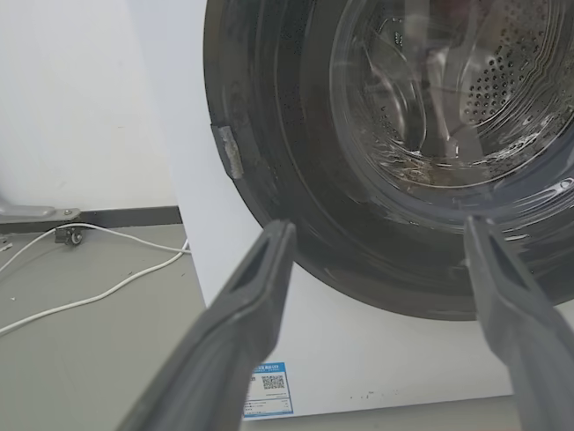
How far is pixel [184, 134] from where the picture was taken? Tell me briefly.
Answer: 16 in from the camera.
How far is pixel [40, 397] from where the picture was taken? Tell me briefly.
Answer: 32 in from the camera.
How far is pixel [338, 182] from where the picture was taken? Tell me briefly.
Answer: 16 in from the camera.
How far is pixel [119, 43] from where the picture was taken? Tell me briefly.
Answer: 38 in from the camera.
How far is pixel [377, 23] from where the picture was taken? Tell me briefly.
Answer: 14 in from the camera.
